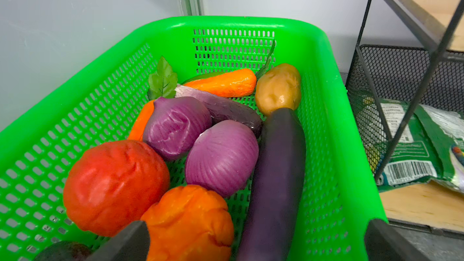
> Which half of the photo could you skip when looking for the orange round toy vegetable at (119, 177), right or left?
Right
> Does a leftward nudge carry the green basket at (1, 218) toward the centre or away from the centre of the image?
Away from the centre
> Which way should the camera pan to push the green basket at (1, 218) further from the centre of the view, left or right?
Right
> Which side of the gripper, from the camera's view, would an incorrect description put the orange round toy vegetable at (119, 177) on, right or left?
Right
